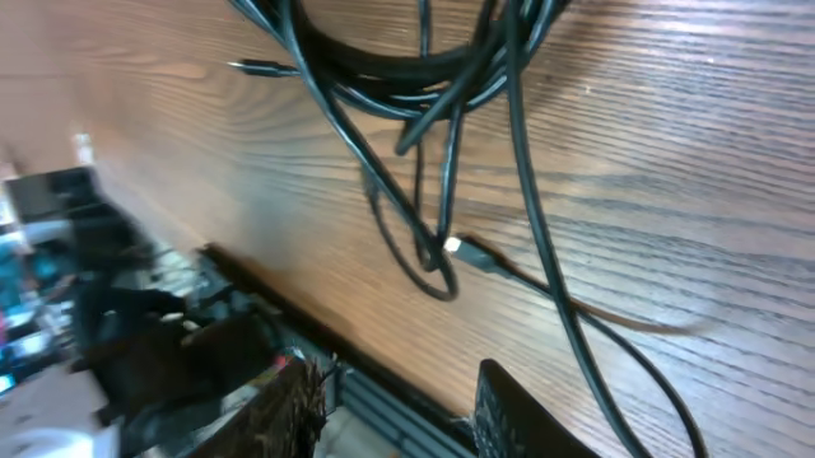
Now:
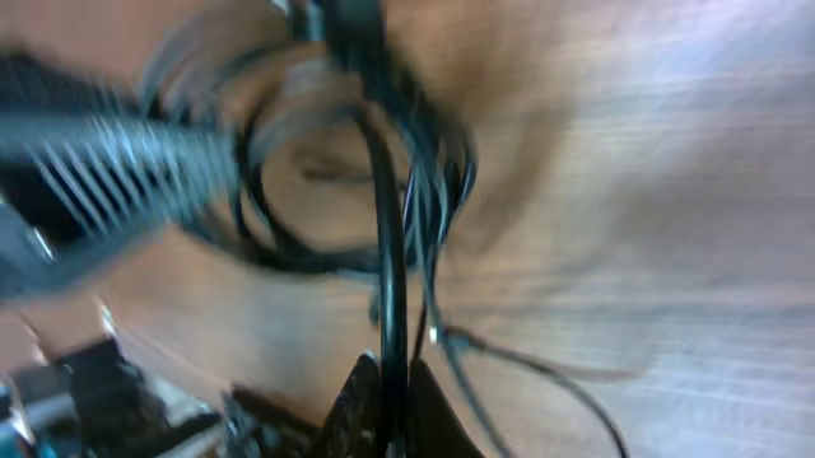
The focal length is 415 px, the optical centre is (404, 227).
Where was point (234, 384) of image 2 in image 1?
[210, 242]
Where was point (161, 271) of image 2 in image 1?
[137, 103]
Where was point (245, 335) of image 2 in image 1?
[224, 192]
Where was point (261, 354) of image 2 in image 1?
[240, 216]
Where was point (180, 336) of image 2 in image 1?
[157, 180]
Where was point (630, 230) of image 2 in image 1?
[762, 149]
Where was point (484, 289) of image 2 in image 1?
[518, 191]
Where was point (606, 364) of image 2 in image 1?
[649, 311]
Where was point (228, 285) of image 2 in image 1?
[209, 132]
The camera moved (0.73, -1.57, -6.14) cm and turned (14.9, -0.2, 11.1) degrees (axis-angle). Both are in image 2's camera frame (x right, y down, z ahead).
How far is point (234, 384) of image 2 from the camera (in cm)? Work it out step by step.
In image 1: (210, 242)
Lens distortion: small
With the camera's turn undone = (210, 242) rotated by (-14.9, 0.2, -11.1) degrees = (218, 393)
Disparity in x = 218 − 234 = -16 px
Pixels from centre = 218 − 404 = -186 px
Depth = (focal length × move right − pixels from centre × move ahead) ÷ disparity = (415 × 0.73 − (-186) × (-6.14)) ÷ (-16) = (302.95 − 1142.04) ÷ (-16) = -839.09 ÷ (-16) = 52.4 cm
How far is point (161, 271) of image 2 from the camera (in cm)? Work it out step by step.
In image 1: (137, 103)
Lens distortion: small
With the camera's turn undone = (137, 103) rotated by (-14.9, 0.2, -11.1) degrees = (138, 265)
Disparity in x = 138 − 161 = -23 px
Pixels from centre = 138 − 404 = -266 px
Depth = (focal length × move right − pixels from centre × move ahead) ÷ disparity = (415 × 0.73 − (-266) × (-6.14)) ÷ (-23) = (302.95 − 1633.24) ÷ (-23) = -1330.29 ÷ (-23) = 57.8 cm
